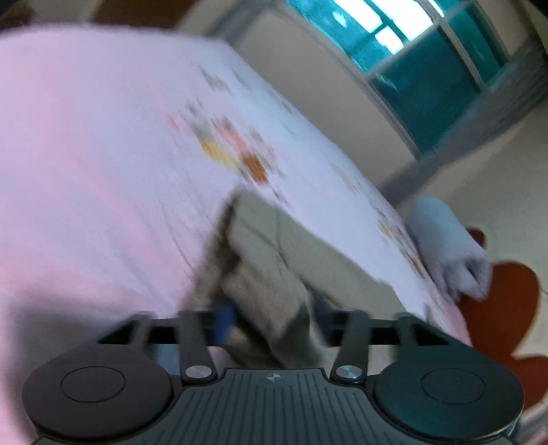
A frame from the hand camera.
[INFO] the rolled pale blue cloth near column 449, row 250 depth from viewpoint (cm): 97.5
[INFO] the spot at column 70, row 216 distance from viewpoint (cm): 10.5
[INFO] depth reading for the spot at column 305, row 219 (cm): 34.4
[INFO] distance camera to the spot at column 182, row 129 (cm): 25.1
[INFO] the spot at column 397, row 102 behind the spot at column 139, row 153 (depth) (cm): 133.5
